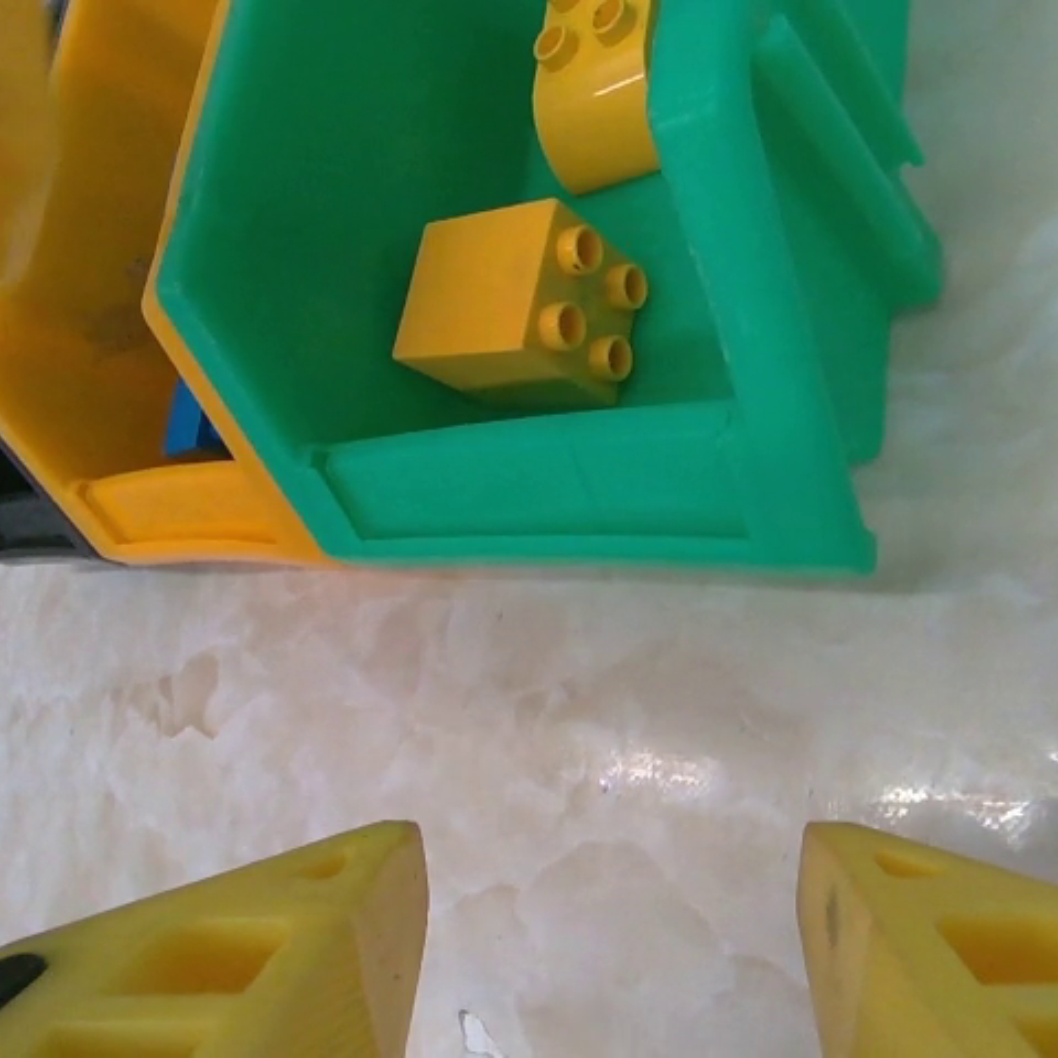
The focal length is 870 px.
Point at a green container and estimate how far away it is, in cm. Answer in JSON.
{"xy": [360, 122], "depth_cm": 18.5}
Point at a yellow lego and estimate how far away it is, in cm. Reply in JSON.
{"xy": [523, 303], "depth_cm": 16.6}
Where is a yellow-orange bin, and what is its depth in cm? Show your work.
Position in the image: (67, 373)
Edges: (59, 48), (158, 563)
Size in pixels = √((158 - 59)² + (563 - 48)²) = 524 px
Real size ≈ 15.5 cm
Distance = focal length × real size / size in pixels = 870 × 15.5 / 524 = 25.7 cm
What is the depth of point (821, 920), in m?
0.086
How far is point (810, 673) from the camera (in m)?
0.151
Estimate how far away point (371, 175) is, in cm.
18.7
